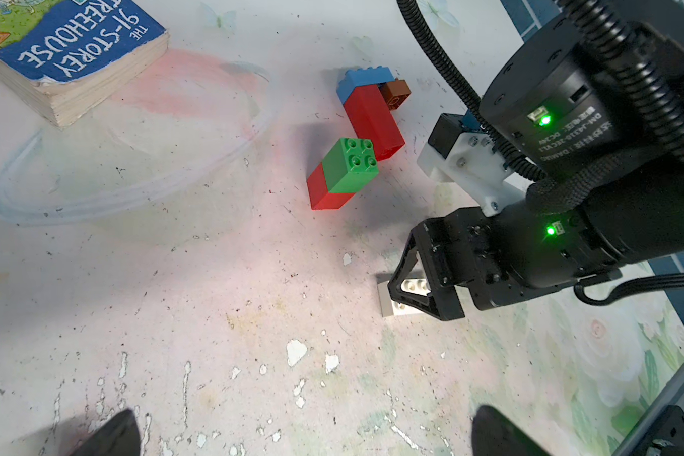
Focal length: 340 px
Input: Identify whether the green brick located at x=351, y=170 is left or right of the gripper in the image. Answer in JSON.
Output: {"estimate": "right"}
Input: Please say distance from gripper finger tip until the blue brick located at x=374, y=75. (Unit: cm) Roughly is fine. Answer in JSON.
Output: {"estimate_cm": 38}
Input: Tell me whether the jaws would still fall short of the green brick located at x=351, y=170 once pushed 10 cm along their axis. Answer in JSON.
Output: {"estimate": true}
